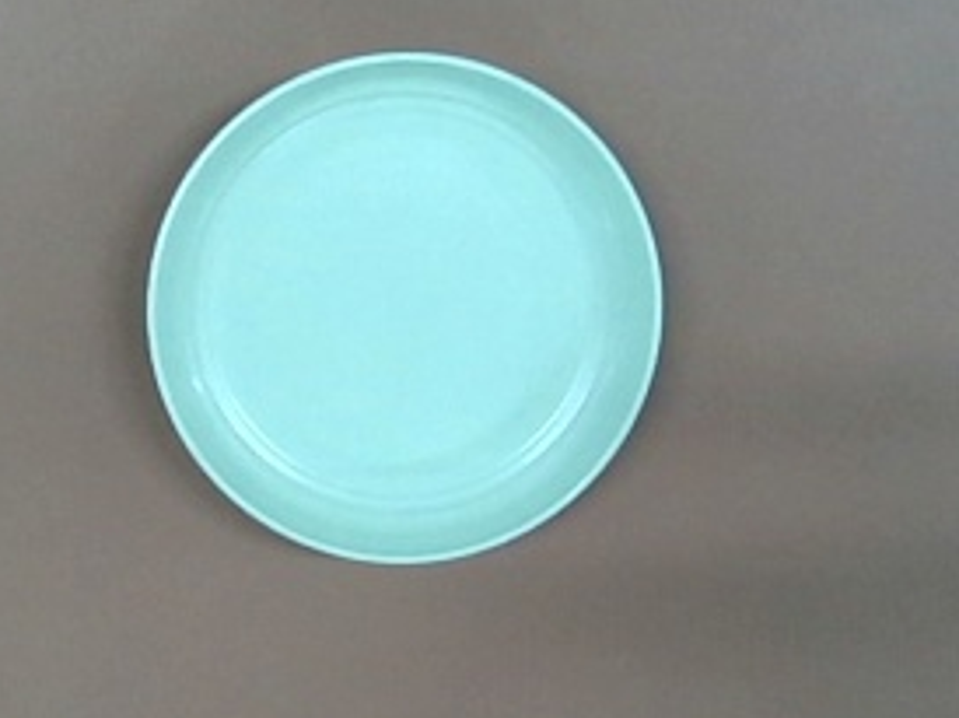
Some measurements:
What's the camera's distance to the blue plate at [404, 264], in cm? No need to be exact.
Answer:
54 centimeters.
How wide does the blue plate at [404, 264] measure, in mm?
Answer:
197 millimeters.
